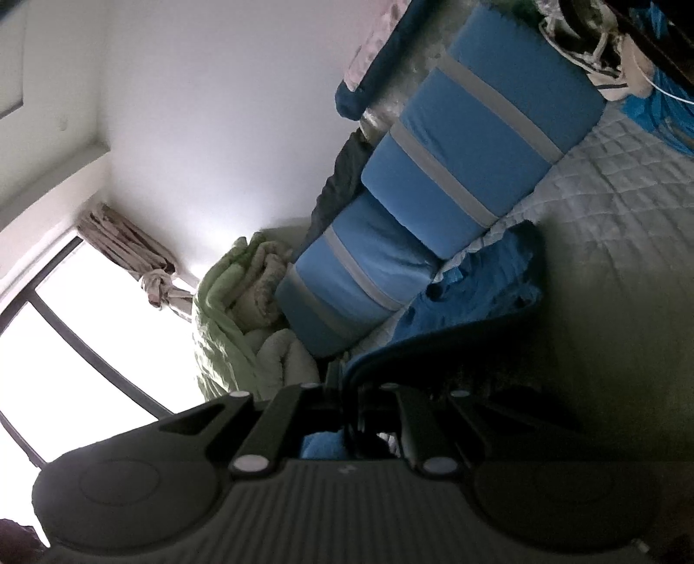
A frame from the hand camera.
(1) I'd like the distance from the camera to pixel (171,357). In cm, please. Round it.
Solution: Pixel (171,357) appears at a camera distance of 165 cm.
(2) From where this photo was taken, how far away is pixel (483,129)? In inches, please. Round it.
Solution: Measured from the camera, pixel (483,129) is 22 in away.
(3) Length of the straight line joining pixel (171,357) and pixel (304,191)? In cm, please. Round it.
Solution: Pixel (304,191) lies at a distance from pixel (171,357) of about 122 cm.
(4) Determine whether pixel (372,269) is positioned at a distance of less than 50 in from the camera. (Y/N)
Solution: Y
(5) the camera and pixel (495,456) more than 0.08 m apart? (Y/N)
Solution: N
